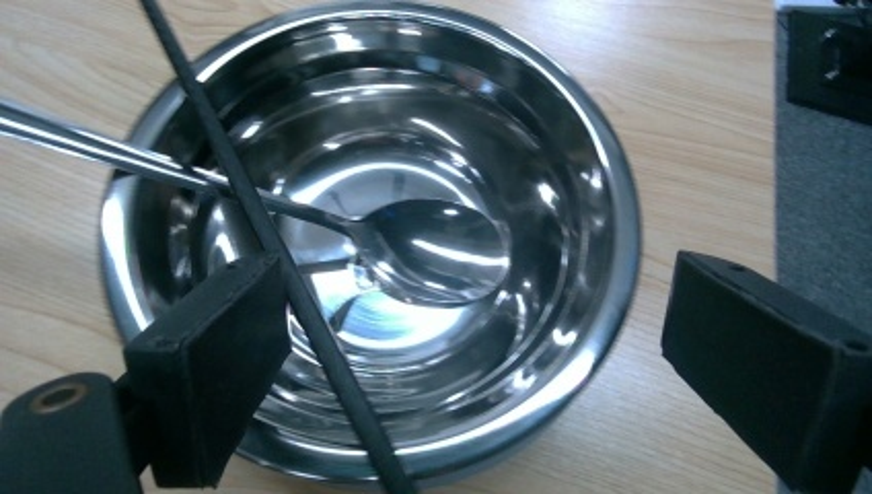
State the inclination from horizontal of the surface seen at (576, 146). 68°
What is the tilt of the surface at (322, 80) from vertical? 24°
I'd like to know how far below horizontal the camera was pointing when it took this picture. 67°
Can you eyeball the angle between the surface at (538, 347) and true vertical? 21°
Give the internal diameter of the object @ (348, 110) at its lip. 12.4 cm
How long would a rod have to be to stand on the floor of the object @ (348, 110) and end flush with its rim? 4.5 cm
